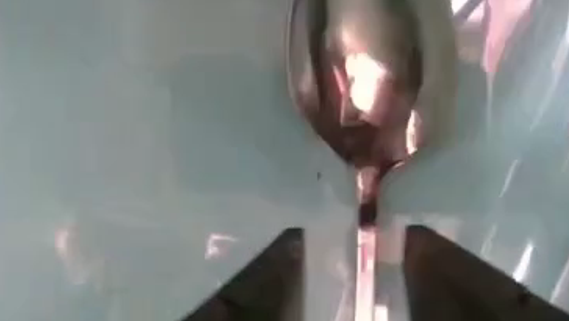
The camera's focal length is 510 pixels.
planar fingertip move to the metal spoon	0.3 centimetres right, 4.0 centimetres up.
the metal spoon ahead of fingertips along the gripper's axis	1.0 centimetres.
